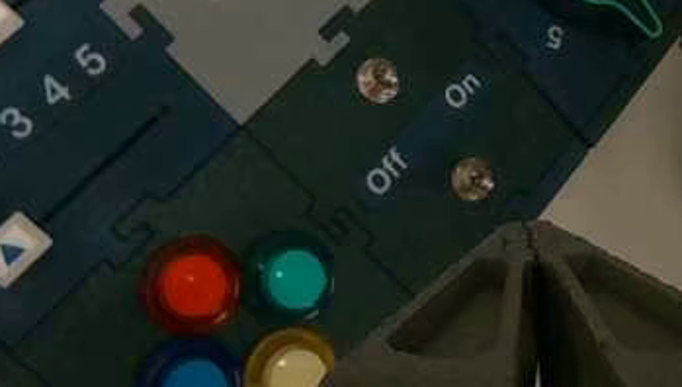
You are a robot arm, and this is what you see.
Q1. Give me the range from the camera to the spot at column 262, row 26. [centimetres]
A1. 31.4 centimetres.

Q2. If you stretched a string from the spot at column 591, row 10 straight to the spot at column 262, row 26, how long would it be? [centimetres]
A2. About 13.7 centimetres.

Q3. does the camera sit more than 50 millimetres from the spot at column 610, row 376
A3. Yep

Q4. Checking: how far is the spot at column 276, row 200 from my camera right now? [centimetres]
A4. Roughly 31.2 centimetres.

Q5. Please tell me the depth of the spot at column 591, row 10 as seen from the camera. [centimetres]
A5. Depth: 34.3 centimetres.

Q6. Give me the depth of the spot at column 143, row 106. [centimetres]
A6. Depth: 30.0 centimetres.

